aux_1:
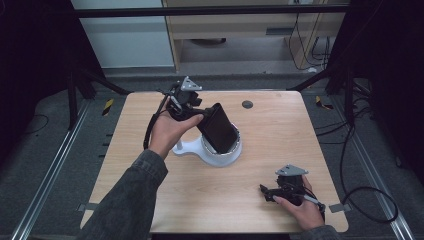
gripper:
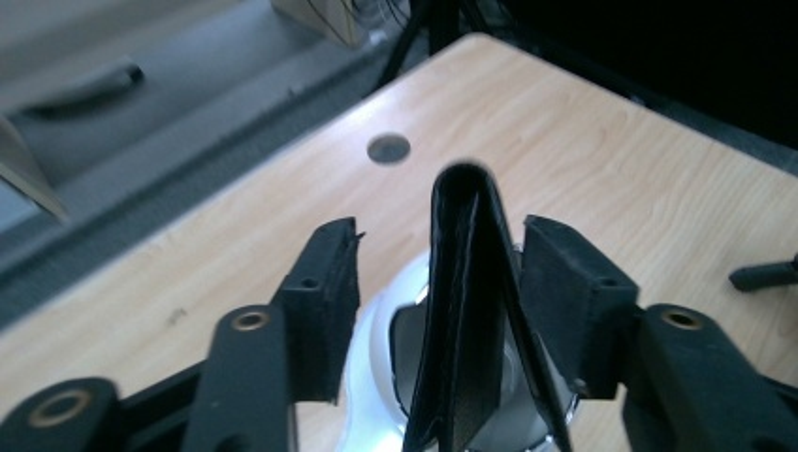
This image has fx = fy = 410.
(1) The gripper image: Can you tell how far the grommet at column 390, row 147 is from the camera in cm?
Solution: 45.7 centimetres.
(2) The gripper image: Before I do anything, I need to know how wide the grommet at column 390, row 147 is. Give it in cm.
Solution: 4.7 centimetres.
